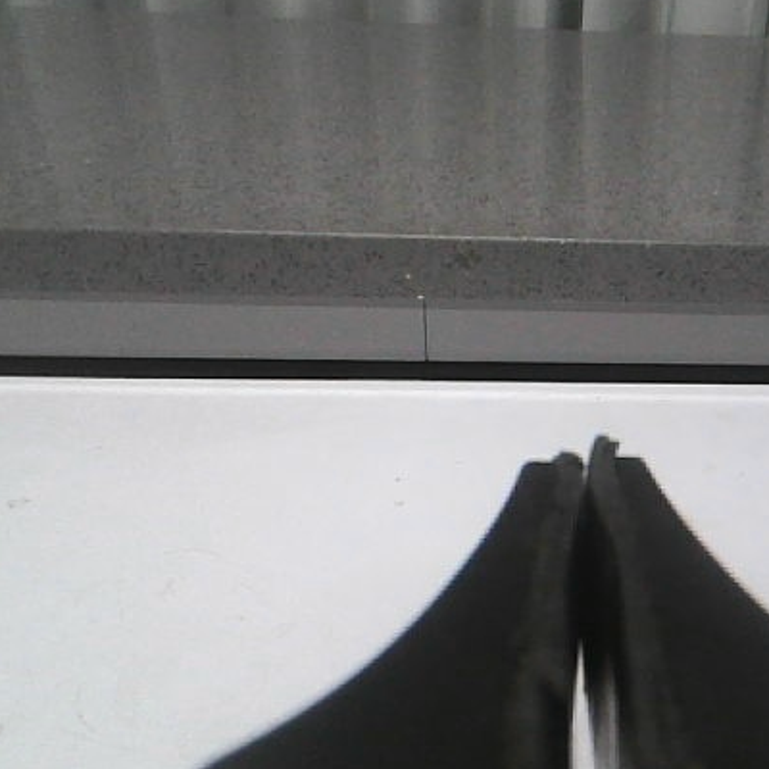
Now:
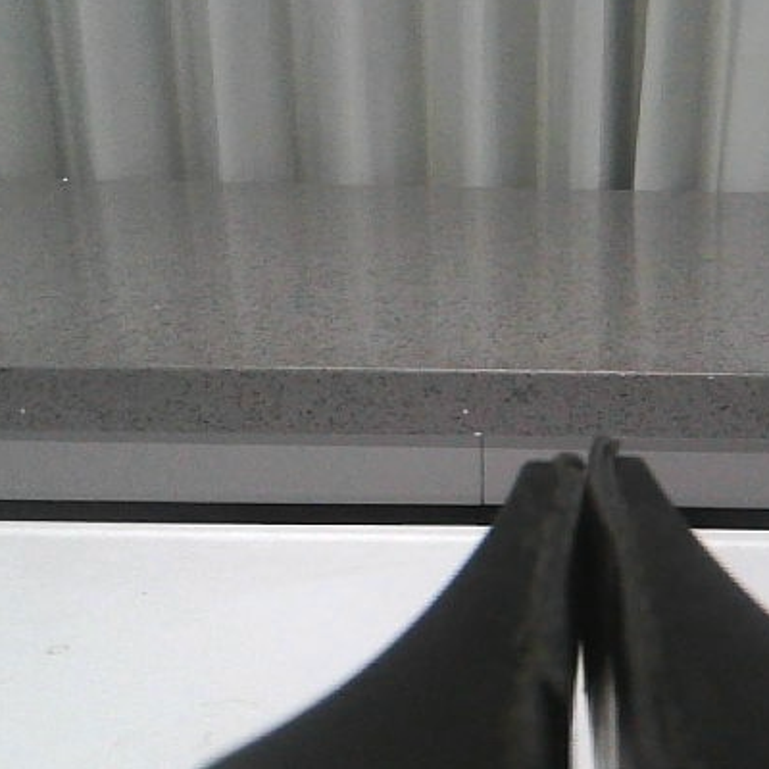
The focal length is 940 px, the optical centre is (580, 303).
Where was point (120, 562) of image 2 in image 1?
[72, 418]
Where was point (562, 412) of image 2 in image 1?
[502, 276]
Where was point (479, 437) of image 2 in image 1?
[422, 300]
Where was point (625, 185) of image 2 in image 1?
[573, 24]
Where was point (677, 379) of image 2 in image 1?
[615, 246]
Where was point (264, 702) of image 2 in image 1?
[221, 551]
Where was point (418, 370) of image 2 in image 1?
[359, 234]
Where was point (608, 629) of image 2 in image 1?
on the gripper
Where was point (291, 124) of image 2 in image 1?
out of view
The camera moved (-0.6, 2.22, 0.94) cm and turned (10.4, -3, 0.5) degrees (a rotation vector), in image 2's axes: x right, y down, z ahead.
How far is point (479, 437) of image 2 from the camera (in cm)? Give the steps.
Match in image 1: (422, 300)
Lens distortion: small
With the camera's turn undone = (422, 300) rotated by (-10.4, 3, -0.5) degrees = (471, 473)
Parallax in y = 473 - 437 = 36 px
Pixels from centre = 473 - 303 = 170 px
Depth = (focal length · move down - pixels from centre · move ahead) / parallax = (940 · 2.22 - 170 · 0.94) / 36 = (2086.8 - 159.8) / 36 = 1927 / 36 = 53.5 cm
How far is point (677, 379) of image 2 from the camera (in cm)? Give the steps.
Match in image 1: (615, 246)
Lens distortion: small
With the camera's turn undone = (615, 246) rotated by (-10.4, 3, -0.5) degrees = (665, 417)
Parallax in y = 417 - 379 = 38 px
Pixels from centre = 417 - 303 = 114 px
Depth = (focal length · move down - pixels from centre · move ahead) / parallax = (940 · 2.22 - 114 · 0.94) / 38 = (2086.8 - 107.16) / 38 = 1979.64 / 38 = 52.1 cm
